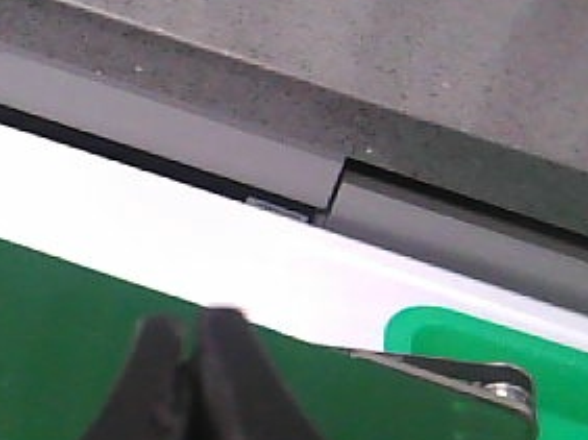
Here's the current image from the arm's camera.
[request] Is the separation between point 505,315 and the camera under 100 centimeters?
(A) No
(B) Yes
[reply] B
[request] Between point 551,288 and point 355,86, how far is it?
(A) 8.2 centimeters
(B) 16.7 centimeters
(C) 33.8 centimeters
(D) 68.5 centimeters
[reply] B
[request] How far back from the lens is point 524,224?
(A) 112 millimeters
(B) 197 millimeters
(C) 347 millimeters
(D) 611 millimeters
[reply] D
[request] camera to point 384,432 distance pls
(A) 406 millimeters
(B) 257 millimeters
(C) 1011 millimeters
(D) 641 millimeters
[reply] A
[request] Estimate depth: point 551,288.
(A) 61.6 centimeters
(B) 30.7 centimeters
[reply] A
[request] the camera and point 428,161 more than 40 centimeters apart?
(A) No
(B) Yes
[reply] B
